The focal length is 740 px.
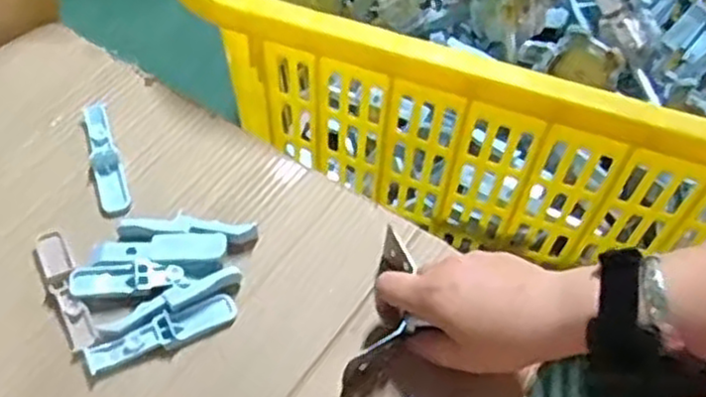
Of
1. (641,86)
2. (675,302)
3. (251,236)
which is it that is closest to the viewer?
(675,302)

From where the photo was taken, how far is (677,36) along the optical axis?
0.854m

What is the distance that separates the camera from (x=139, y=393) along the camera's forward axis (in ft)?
1.561

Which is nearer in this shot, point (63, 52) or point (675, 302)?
point (675, 302)

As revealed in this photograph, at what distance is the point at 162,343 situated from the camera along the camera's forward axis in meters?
0.484

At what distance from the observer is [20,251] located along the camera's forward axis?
0.534 m

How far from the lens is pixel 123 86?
0.620 m

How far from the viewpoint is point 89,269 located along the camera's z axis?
505 millimetres

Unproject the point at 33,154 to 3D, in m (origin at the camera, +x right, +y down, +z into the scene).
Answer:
(-0.252, -0.035, 0.582)

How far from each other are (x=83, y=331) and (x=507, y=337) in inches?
10.77

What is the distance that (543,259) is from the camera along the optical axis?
74.0 cm

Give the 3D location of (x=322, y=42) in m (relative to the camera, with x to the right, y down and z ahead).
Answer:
(-0.023, -0.117, 0.553)

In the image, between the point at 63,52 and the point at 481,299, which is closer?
the point at 481,299

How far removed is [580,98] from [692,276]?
177 millimetres

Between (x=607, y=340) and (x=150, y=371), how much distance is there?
0.285 m

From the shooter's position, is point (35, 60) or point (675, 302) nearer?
point (675, 302)

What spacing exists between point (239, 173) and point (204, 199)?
0.036m

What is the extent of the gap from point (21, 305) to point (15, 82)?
20.7 cm

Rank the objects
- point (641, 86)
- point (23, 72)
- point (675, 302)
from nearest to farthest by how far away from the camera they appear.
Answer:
point (675, 302) < point (23, 72) < point (641, 86)

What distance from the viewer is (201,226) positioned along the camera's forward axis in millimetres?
525

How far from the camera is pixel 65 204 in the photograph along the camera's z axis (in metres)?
0.558

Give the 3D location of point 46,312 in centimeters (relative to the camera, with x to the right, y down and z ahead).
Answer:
(-21.0, 7.8, 50.5)

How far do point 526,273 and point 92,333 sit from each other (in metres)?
0.281
